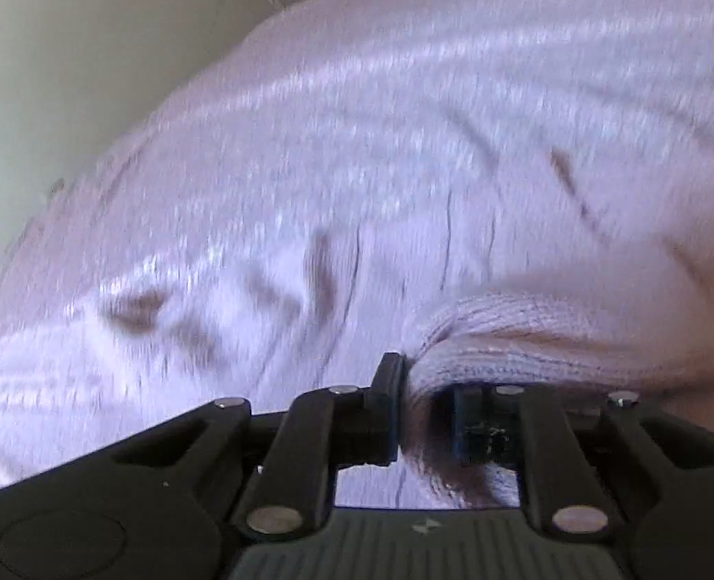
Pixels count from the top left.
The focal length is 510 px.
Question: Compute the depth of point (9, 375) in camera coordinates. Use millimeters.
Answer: About 345 millimeters from the camera.

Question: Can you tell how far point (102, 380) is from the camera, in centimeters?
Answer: I'd say 28.0 centimeters.

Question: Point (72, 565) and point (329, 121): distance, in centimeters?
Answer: ~39.7 centimeters

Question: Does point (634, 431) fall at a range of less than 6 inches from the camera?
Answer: Yes

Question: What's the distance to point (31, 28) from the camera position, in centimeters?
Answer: Maybe 133.8 centimeters.

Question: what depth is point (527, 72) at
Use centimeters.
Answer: About 33.8 centimeters.

